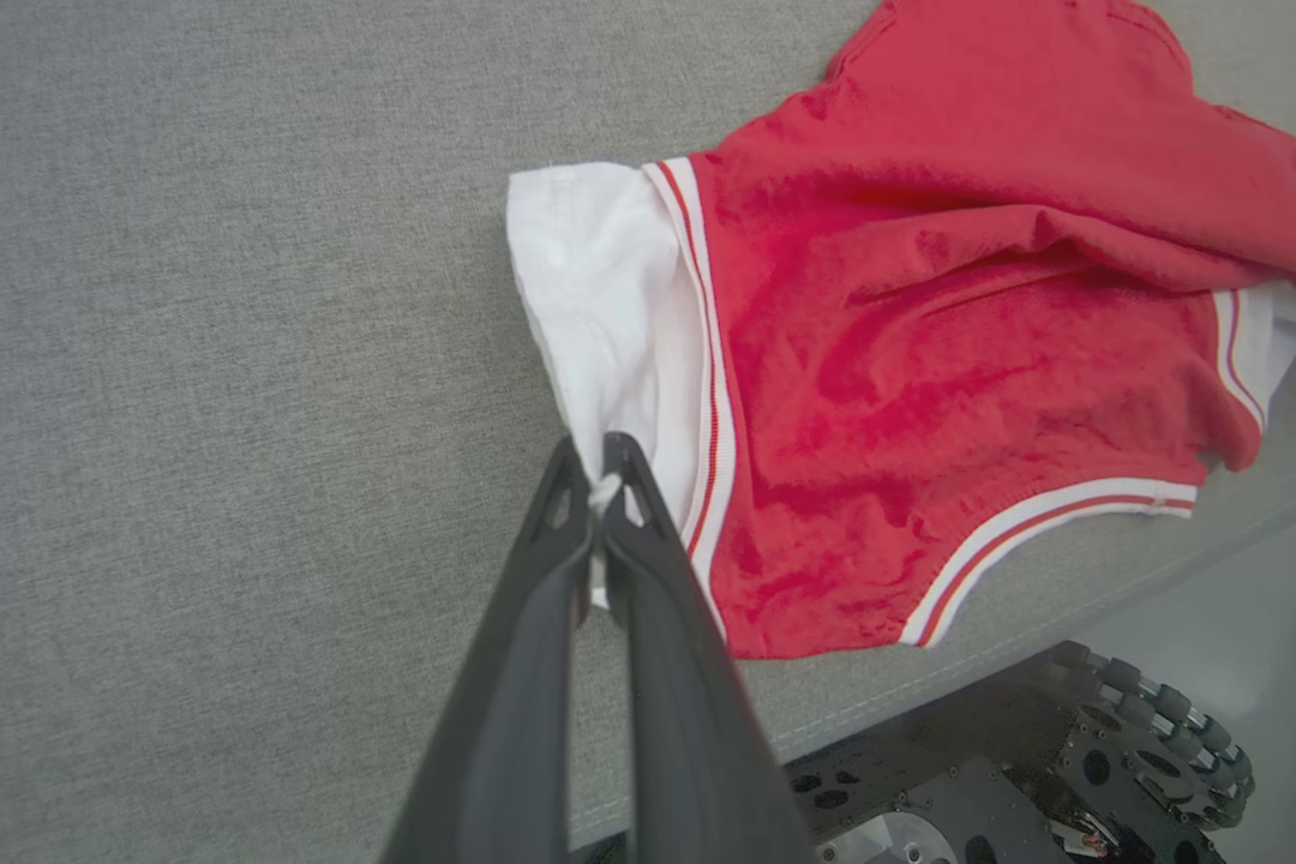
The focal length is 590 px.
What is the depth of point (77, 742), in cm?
15.2
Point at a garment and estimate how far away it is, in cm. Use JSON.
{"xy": [947, 301], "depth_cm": 20.9}
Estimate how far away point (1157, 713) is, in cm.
38.9
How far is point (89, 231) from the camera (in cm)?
17.3
